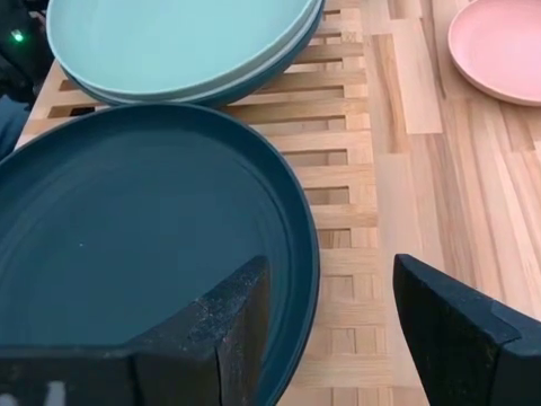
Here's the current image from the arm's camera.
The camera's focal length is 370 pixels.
Measured from the camera, the farther of the surface at x=95, y=26 and the surface at x=12, y=335 is the surface at x=95, y=26.
Between the surface at x=169, y=245 and the surface at x=481, y=281, the one closer to the camera is the surface at x=169, y=245.
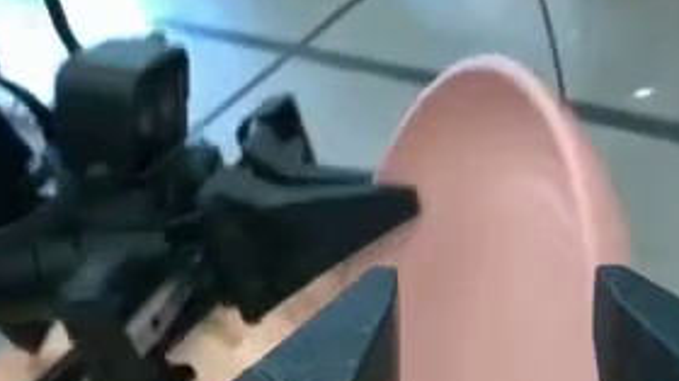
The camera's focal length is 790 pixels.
Measured from the camera, the farther of the surface at x=384, y=88 and the surface at x=25, y=331 is the surface at x=384, y=88.
Between the surface at x=605, y=23 and the surface at x=442, y=282, the one closer to the camera is the surface at x=442, y=282.
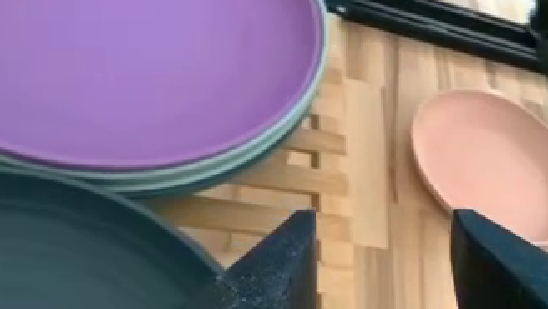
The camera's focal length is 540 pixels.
Measured from the camera, the farther of the surface at x=276, y=75 and the surface at x=79, y=249 is the surface at x=276, y=75.
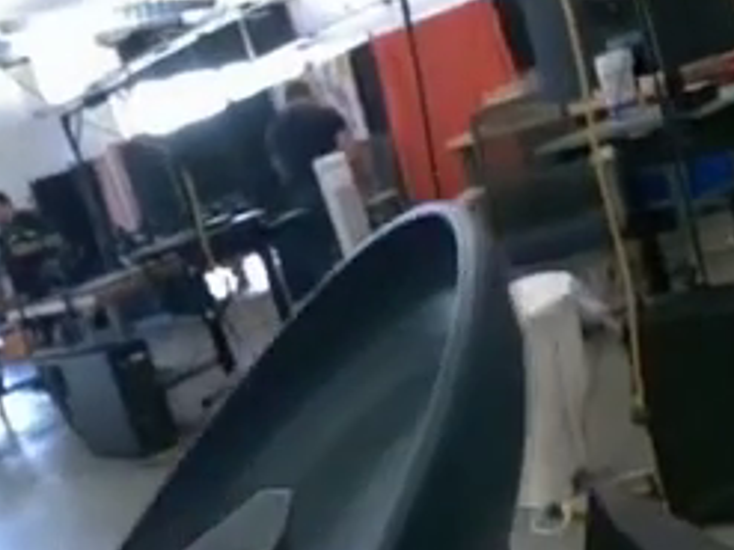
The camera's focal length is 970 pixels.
Measured from the camera, the farther of the surface at x=610, y=408 and the surface at x=182, y=147 is the surface at x=182, y=147.
